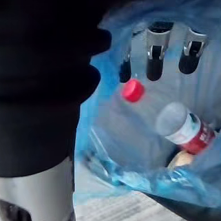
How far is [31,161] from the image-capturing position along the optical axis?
11.7cm

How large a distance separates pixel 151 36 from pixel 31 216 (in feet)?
0.467

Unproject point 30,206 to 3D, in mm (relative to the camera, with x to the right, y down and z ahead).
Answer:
(-48, 59, 130)

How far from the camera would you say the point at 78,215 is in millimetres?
484

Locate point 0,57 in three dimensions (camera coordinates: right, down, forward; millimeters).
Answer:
(-32, -15, 63)

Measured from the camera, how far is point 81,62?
0.067 m

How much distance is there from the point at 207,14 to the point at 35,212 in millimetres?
156

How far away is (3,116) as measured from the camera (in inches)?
2.72

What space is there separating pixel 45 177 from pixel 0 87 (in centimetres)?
7.6

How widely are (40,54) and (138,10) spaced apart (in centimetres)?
7.0

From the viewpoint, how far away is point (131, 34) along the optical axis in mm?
139

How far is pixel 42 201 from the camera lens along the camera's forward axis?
0.131 metres

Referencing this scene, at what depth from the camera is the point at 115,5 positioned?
8.9cm

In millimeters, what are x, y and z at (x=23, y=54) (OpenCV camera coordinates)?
(-26, -17, 65)

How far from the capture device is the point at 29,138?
0.257ft

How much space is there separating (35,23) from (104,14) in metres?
0.032

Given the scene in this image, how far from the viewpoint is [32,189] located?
0.411 ft

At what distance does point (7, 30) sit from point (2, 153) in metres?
0.045
